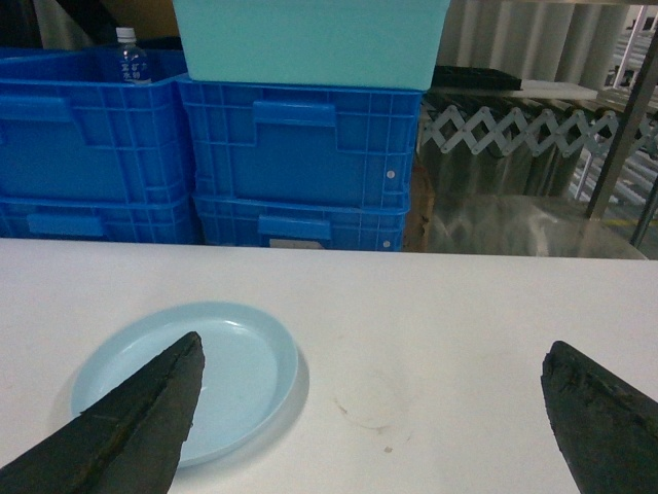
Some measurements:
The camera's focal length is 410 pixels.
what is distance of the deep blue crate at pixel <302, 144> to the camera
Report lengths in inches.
Looks like 21.5in.
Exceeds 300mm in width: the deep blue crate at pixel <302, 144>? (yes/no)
no
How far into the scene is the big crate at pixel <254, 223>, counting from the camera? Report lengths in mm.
I'd say 608mm.
